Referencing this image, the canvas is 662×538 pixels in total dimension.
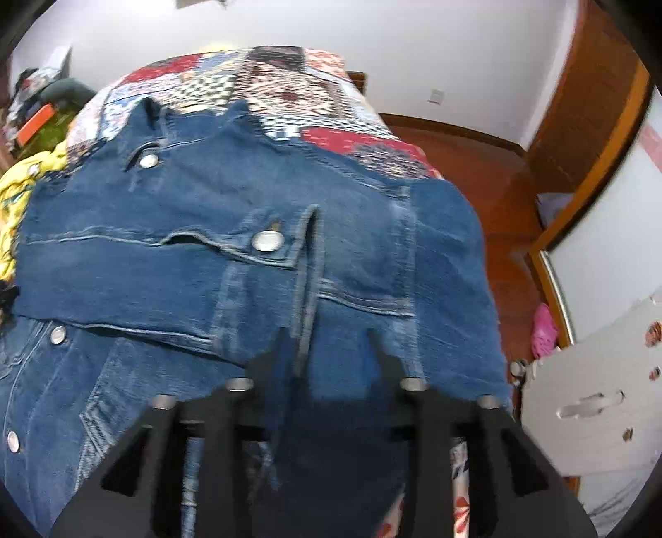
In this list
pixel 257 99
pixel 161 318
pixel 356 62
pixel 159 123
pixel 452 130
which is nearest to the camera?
pixel 161 318

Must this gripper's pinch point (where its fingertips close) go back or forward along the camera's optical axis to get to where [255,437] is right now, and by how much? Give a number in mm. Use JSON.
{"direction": "back", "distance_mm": 63}

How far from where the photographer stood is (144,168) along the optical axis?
20.8 cm

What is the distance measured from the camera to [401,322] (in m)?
0.143

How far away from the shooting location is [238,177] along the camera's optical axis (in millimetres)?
204

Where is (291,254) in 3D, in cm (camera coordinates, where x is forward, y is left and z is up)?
(14.7, 1.8, 1.1)

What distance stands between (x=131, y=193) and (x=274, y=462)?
0.870ft

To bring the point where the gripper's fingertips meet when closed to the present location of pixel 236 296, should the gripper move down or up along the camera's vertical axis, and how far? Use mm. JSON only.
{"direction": "up", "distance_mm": 25}

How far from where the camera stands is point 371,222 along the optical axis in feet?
0.551

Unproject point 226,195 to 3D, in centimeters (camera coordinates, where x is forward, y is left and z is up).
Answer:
(19.4, 8.0, 6.5)

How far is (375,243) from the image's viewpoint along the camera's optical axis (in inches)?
6.33

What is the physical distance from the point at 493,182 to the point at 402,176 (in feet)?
4.283

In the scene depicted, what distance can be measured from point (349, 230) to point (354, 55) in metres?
1.375

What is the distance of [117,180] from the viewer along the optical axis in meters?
0.208

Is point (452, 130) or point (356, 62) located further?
point (452, 130)

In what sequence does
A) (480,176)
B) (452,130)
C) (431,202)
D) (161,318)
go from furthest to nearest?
(452,130), (480,176), (431,202), (161,318)

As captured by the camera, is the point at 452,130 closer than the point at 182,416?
No

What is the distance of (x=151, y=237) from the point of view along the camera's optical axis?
0.171 metres

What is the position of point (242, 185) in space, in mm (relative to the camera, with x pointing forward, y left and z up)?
(199, 69, 75)

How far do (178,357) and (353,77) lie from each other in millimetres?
813

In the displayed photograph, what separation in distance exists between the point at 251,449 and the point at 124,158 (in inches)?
12.29

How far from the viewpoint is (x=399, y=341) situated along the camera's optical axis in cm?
13.7

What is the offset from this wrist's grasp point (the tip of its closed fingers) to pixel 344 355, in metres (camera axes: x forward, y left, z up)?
(0.002, -0.010, -0.007)

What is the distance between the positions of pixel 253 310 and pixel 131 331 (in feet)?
0.259

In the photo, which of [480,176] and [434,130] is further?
[434,130]

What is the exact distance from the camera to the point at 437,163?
1.153 m

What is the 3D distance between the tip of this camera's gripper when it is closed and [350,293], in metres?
0.036
